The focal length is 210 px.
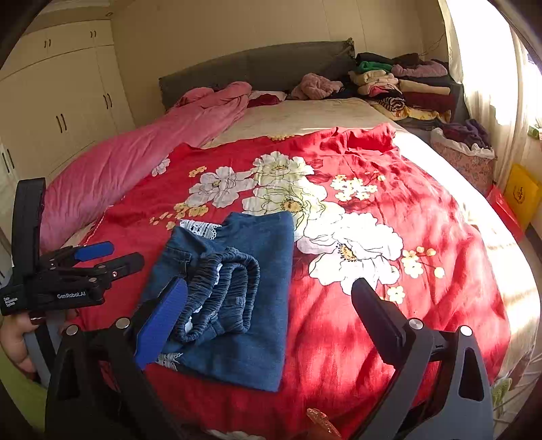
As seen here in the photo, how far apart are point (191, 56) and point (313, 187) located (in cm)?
244.3

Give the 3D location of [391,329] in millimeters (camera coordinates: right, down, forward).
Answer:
(49, 43, 65)

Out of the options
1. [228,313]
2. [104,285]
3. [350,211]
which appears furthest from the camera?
[350,211]

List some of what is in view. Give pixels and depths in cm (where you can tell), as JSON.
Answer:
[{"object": "pants", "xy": [267, 257], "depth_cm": 25.8}, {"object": "yellow box", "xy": [522, 196]}]

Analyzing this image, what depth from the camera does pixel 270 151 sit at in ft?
1.740

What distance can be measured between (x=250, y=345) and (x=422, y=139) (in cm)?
173.2

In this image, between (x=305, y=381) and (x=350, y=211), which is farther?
(x=350, y=211)

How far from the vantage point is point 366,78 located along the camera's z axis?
124.9 centimetres

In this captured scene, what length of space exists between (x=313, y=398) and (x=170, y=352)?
0.158 m

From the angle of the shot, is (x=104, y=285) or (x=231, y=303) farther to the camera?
(x=231, y=303)

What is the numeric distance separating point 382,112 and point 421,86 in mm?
476

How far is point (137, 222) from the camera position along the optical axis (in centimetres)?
42.9

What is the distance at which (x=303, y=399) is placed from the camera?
0.470 ft

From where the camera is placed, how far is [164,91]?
1.839m

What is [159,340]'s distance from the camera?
0.236ft

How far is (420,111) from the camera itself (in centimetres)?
114.9

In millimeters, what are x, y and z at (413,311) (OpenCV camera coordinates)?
(159, 98, 172)

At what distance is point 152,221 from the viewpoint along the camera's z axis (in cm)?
41.4
